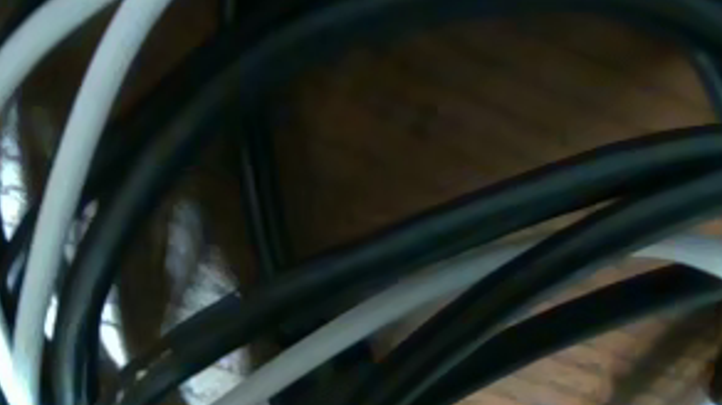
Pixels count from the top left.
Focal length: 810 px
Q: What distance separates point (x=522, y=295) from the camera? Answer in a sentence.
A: From the viewpoint of this photo, point (x=522, y=295) is 7.8 cm away.
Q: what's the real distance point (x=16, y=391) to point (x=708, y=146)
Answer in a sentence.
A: The distance from point (x=16, y=391) to point (x=708, y=146) is 7.7 cm.
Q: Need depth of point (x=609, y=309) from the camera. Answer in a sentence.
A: The camera sees point (x=609, y=309) at a depth of 8.9 cm.
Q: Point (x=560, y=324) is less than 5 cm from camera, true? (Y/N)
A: N
